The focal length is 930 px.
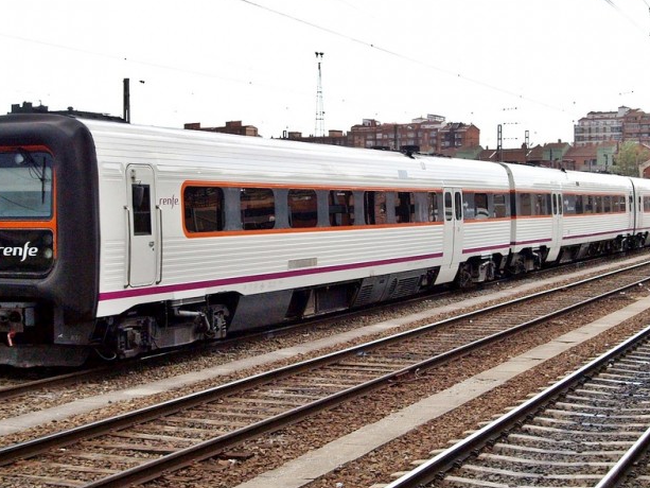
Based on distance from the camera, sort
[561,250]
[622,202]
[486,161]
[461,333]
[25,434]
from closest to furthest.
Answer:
[25,434] → [461,333] → [486,161] → [561,250] → [622,202]

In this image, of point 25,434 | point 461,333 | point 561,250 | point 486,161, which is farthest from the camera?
point 561,250

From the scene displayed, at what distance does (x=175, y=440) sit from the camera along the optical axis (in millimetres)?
8876

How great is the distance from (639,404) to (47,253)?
725 cm

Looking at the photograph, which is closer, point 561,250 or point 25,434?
point 25,434

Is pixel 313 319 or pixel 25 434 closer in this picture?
pixel 25 434

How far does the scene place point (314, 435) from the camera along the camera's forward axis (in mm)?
9198

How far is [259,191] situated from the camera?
567 inches

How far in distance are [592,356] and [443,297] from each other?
27.9 ft

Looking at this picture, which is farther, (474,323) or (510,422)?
(474,323)

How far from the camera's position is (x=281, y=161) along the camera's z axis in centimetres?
1511

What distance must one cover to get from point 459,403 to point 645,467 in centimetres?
281

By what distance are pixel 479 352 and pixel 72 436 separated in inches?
276

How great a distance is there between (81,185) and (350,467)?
5.11m

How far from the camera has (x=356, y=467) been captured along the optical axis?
809 cm

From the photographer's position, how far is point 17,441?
885 centimetres

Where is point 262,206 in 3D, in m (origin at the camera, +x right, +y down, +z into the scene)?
(-0.97, -0.59, 14.49)

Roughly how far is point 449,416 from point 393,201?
917 cm

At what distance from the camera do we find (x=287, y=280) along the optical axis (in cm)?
1529

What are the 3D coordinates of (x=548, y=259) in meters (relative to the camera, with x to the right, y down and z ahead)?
(7.06, 0.48, 29.43)

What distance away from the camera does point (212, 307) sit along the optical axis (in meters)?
13.8

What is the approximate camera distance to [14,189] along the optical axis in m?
11.7

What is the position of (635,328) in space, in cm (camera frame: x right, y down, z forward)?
(552, 150, 1660)
